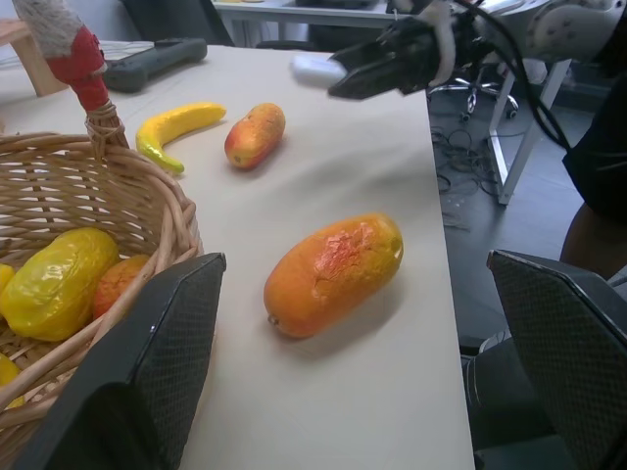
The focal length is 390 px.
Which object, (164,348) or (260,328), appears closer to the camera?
(164,348)

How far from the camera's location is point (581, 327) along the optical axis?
0.07m

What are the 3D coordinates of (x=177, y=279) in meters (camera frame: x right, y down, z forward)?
(-0.026, 0.008, 0.075)

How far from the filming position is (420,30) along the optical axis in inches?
12.51

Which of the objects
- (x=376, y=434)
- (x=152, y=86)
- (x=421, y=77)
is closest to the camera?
(x=376, y=434)

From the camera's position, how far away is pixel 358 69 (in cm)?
32.0

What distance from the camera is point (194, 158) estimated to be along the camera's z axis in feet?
1.41

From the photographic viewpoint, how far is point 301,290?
0.22 metres

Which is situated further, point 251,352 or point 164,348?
point 251,352

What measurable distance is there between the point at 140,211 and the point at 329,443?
17.2 cm

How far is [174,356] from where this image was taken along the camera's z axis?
6.7 cm

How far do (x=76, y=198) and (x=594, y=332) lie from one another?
0.876 ft

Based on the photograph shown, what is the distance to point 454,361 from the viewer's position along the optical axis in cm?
24.0

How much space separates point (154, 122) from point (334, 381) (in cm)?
35.1

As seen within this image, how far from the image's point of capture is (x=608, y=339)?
0.06 meters

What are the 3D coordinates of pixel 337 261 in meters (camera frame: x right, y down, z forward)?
(0.014, 0.015, 0.228)

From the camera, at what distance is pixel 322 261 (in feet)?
0.74

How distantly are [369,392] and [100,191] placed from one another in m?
0.20

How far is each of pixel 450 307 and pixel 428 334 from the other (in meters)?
0.03

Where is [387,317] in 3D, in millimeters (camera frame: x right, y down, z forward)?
(50, 55, 264)

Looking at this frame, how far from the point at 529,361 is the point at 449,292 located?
0.21 m

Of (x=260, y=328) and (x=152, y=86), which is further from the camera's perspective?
(x=152, y=86)

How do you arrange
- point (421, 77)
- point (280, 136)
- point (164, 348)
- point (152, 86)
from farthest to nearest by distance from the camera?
point (152, 86) > point (280, 136) > point (421, 77) > point (164, 348)
